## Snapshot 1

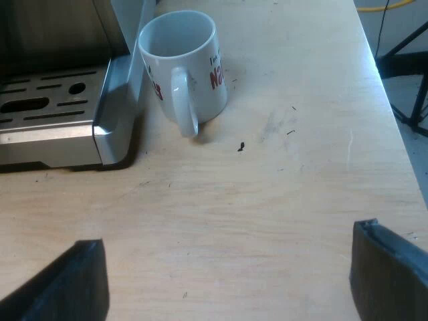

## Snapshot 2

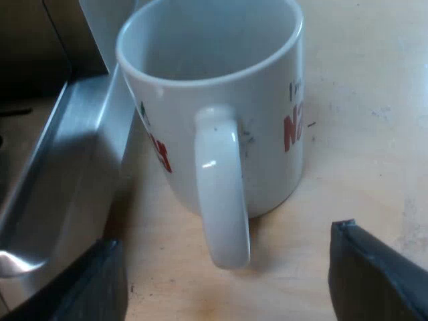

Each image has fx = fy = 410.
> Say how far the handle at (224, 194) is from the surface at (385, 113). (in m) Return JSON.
{"estimate_m": 0.160}
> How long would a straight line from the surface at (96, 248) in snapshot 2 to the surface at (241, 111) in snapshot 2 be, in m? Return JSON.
{"estimate_m": 0.084}
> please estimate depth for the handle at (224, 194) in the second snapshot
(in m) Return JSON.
{"estimate_m": 0.148}
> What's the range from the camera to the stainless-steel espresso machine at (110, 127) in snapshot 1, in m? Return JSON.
{"estimate_m": 0.412}
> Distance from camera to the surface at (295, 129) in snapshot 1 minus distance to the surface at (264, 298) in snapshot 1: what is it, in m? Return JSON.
{"estimate_m": 0.108}
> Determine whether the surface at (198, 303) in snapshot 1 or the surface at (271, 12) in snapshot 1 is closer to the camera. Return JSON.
{"estimate": "surface at (198, 303) in snapshot 1"}
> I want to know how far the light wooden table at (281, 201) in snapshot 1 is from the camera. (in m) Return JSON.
{"estimate_m": 0.390}
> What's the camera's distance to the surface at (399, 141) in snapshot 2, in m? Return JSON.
{"estimate_m": 0.244}
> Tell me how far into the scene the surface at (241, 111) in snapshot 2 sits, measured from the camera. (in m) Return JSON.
{"estimate_m": 0.164}
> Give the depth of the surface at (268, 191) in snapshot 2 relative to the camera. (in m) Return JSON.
{"estimate_m": 0.209}
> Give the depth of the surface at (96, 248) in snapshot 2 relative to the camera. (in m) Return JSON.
{"estimate_m": 0.103}
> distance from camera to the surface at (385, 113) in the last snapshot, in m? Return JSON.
{"estimate_m": 0.261}
